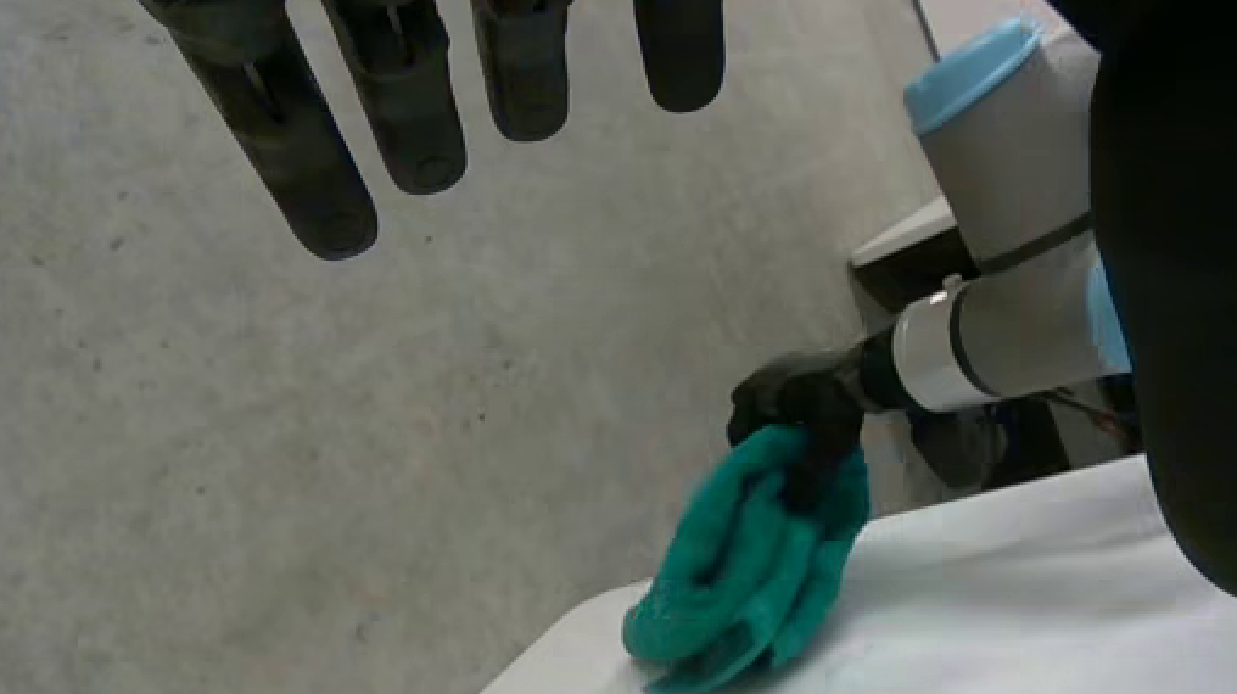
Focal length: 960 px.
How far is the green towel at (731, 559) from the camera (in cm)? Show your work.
True size ≈ 10.6 cm
Edge pixels: (678, 530), (825, 612)
Size in pixels = √((825 - 678)² + (612 - 530)²) = 168 px
Depth = focal length · true size / size in pixels = 960 · 10.6 / 168 = 60.6 cm
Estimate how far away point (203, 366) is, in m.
0.71
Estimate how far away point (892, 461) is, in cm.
161.1
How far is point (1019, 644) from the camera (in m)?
0.51
